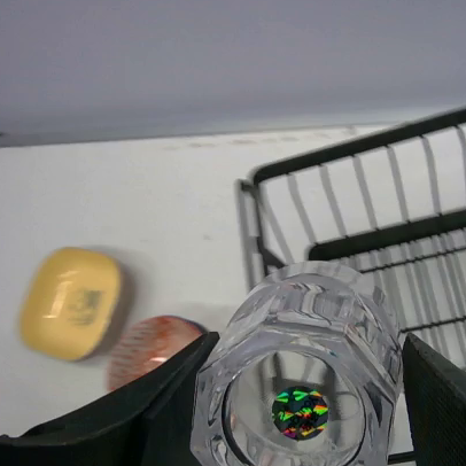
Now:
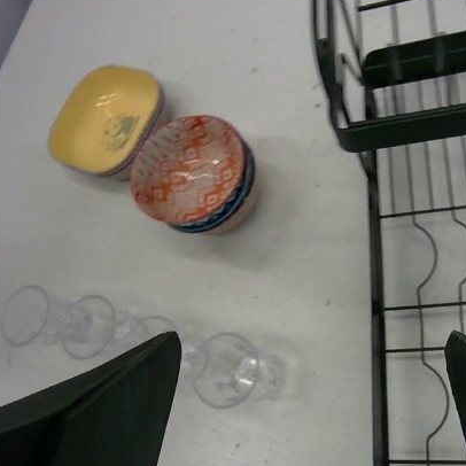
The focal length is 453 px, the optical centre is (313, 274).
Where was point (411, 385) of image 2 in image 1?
out of view
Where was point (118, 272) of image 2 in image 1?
hidden
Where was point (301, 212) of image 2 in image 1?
hidden
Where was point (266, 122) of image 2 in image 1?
[224, 291]
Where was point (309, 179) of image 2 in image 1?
hidden
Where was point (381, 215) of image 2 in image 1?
[339, 381]
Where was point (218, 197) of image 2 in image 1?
hidden
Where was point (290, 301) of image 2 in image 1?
out of view
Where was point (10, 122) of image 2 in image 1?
out of view
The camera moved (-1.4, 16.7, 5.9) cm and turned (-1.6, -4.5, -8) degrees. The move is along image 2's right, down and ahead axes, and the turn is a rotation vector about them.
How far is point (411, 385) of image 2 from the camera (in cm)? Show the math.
Same point in image 1: out of view, so can't triangulate
Depth: about 38.7 cm
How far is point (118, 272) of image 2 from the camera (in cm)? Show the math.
Same point in image 1: hidden, so can't triangulate
Depth: about 51.8 cm
